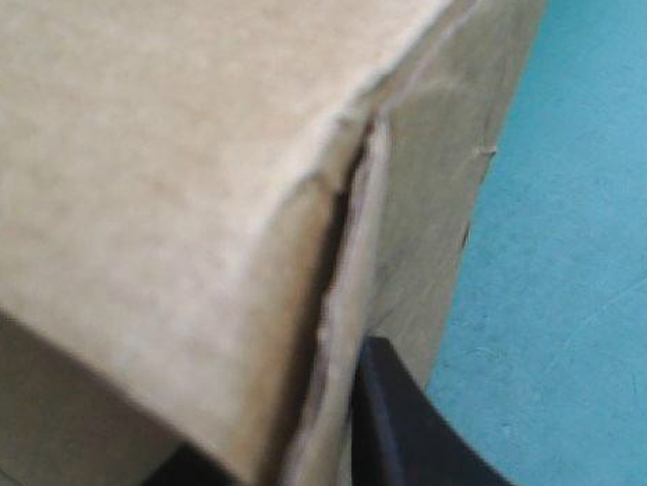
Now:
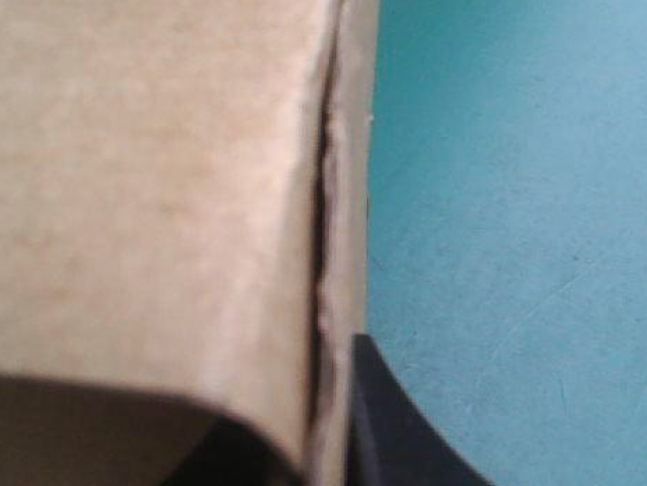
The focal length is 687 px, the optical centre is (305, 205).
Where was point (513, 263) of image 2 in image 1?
[590, 253]
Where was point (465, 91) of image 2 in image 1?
[547, 76]
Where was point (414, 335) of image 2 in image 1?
[484, 319]
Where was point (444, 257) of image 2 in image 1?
[518, 243]
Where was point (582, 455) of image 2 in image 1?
out of view
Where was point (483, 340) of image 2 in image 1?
[555, 328]
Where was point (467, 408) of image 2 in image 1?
[536, 395]
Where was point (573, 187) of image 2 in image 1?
out of view
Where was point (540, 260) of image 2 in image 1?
[618, 252]
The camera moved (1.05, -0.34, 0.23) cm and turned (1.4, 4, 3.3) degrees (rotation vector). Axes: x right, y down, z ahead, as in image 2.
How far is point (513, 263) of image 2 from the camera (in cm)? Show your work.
In image 1: (590, 253)
Lens distortion: small
Without the rotation = (590, 253) rotated by (-1.4, -4, -3.3) degrees = (538, 254)
Shift in x = 538 - 513 = 25 px
Pixels from centre = 538 - 305 = 233 px
Depth = (focal length * move right - pixels from centre * move ahead) / shift = (687 * 1.05 - 233 * 0.23) / 25 = (721.35 - 53.59) / 25 = 667.76 / 25 = 26.7 cm
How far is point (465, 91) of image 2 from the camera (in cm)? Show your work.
In image 1: (547, 76)
Lens distortion: small
Without the rotation = (547, 76) rotated by (-1.4, -4, -3.3) degrees = (486, 84)
Shift in x = 486 - 465 = 21 px
Pixels from centre = 486 - 305 = 181 px
Depth = (focal length * move right - pixels from centre * move ahead) / shift = (687 * 1.05 - 181 * 0.23) / 21 = (721.35 - 41.63) / 21 = 679.72 / 21 = 32.4 cm
